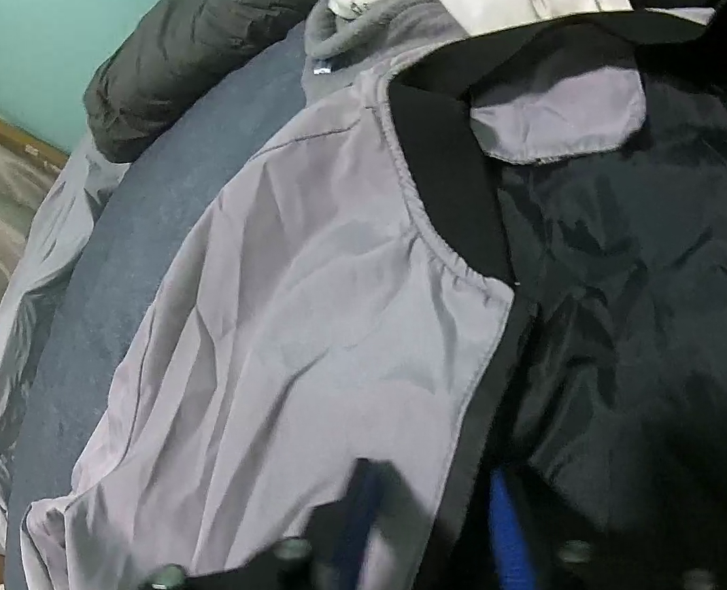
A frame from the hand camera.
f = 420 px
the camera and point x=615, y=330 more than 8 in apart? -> Nope.
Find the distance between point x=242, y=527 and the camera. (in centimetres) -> About 12.9 cm.
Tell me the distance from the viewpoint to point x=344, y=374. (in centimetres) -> Its depth is about 14.2 cm.
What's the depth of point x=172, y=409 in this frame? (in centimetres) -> Somewhere near 17.6 cm.
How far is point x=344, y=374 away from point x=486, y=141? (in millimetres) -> I get 115 mm.
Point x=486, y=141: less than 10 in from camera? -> Yep.
